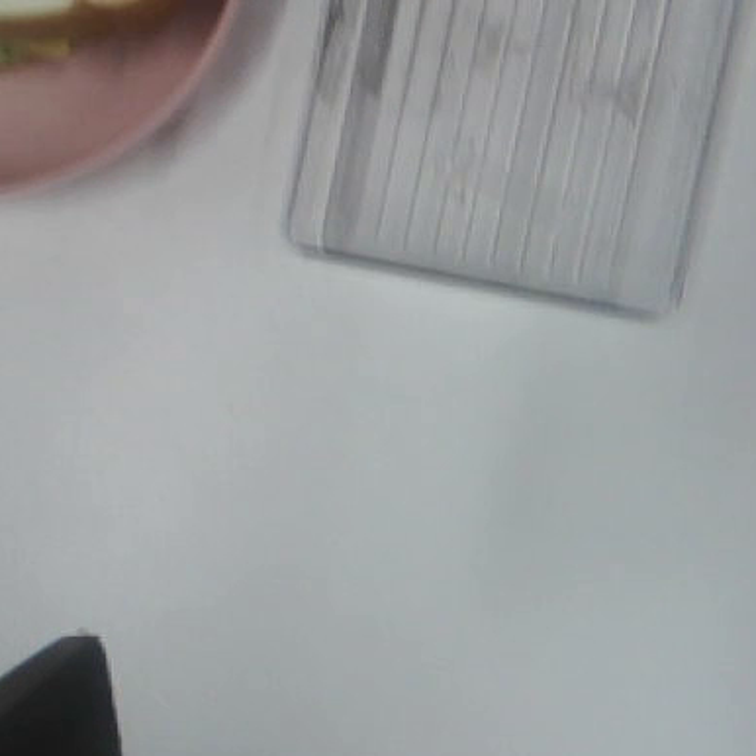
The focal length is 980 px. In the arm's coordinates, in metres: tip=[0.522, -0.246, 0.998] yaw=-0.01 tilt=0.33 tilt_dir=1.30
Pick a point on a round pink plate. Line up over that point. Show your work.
Round pink plate: pixel (34, 126)
Where the gripper would land: (394, 486)
Offset right in the picture ≈ -0.126 m
Offset up in the picture ≈ 0.126 m
Picture right, in the arm's axes = (cos(yaw), sin(yaw)) = (cos(-0.01), sin(-0.01)) = (1.000, -0.010)
Picture up, in the arm's axes = (-sin(yaw), cos(yaw)) = (0.010, 1.000)
Move = offset right × picture right + offset up × picture up = -0.126 × (1.000, -0.010) + 0.126 × (0.010, 1.000) = (-0.125, 0.127) m
Target = tip + move = (0.522, -0.246) + (-0.125, 0.127) = (0.397, -0.119) m
Length of the move = √((-0.125)² + 0.127²) = 0.178 m
Lined up before the move (within 0.02 m)? 0.178 ≥ 0.02, so no
